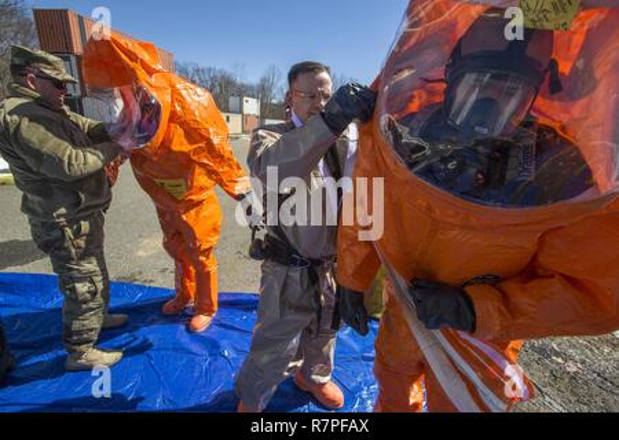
[INFO] the camouflage cap at x=40, y=62 / the orange rubber boot at x=322, y=392 distance (m): 1.92
[INFO] pixel x=605, y=87 / pixel x=94, y=294 distance (m): 2.14
[INFO] pixel x=608, y=173 / pixel x=556, y=245 distance (m): 0.20
[INFO] larger camera distance pixel x=608, y=173 or the orange rubber boot at x=322, y=392: orange rubber boot at x=322, y=392
[INFO] the camouflage cap depth from viewpoint (m): 1.82
[INFO] distance from camera to pixel x=605, y=87 (m): 1.02
[INFO] camera range to pixel x=556, y=245 (m): 1.05
